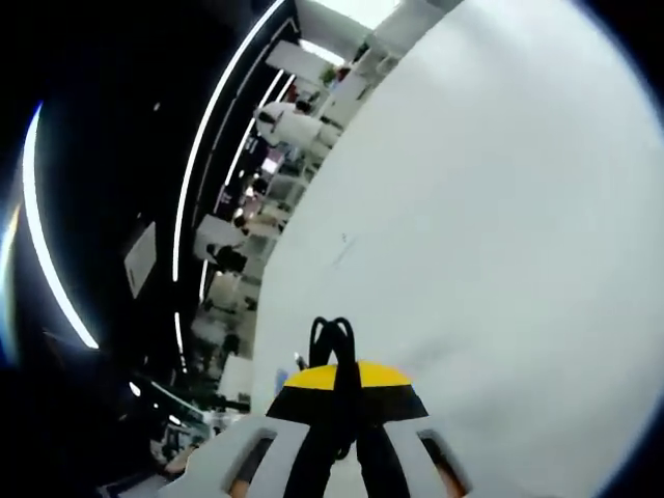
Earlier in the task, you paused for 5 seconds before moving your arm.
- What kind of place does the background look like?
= An indoor office or lab-like room
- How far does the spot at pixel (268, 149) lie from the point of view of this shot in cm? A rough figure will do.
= 283
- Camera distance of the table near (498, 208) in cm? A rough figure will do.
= 17
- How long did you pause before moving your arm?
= I paused for 5 seconds before moving my arm.
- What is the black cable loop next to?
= The black cable loop is next to the yellow part of the gripper, sticking out past it.
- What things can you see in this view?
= I can see a large white surface, a black looped cable, a gripper with a yellow part, people, desks and long ceiling lights.
